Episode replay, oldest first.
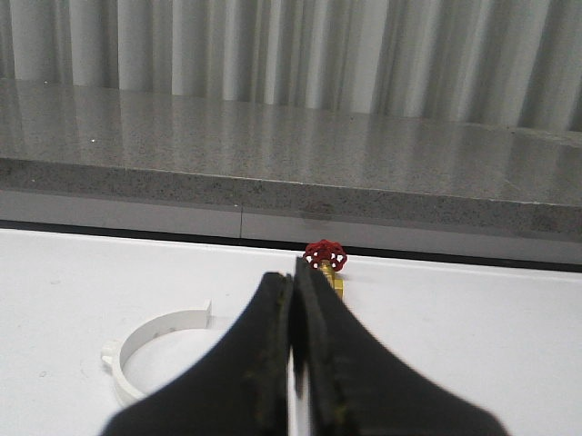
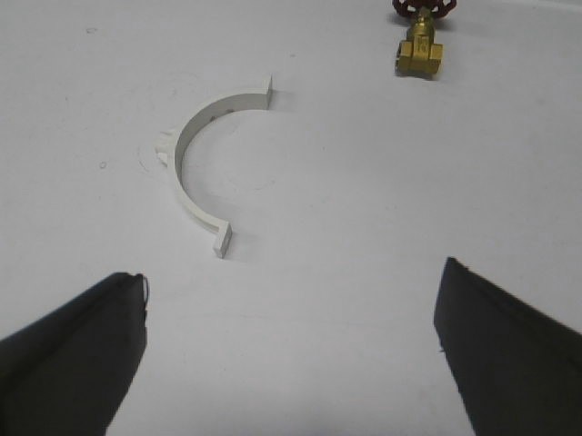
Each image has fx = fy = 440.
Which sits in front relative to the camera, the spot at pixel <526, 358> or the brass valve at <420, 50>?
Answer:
The spot at pixel <526, 358>
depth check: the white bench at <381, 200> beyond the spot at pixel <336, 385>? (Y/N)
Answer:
Y
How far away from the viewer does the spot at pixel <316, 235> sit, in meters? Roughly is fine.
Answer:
0.33 m
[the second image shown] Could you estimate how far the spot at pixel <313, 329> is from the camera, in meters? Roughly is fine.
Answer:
0.30 m
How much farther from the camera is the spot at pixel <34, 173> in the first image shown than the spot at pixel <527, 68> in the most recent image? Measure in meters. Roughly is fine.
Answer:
0.17 m
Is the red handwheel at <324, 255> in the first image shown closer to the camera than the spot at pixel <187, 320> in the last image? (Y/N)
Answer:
N
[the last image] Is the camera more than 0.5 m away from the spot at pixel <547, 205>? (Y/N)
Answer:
N
